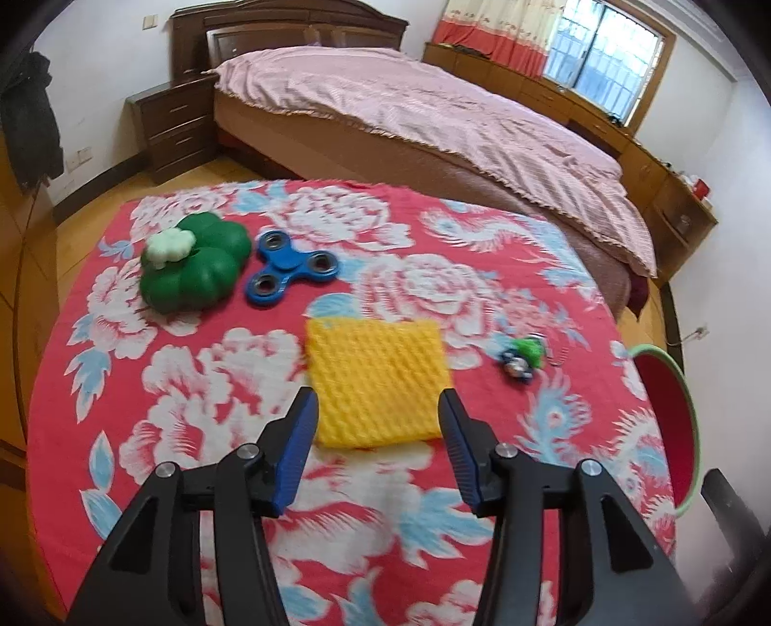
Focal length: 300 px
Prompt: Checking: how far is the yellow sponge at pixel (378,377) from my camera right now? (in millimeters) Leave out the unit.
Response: 161

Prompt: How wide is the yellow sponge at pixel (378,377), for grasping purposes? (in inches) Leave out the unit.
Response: 3.1

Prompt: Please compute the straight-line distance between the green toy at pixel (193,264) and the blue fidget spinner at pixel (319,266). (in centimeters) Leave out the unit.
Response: 9.3

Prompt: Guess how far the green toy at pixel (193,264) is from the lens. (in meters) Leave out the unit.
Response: 0.166

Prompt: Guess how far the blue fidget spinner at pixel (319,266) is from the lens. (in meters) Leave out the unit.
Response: 0.216

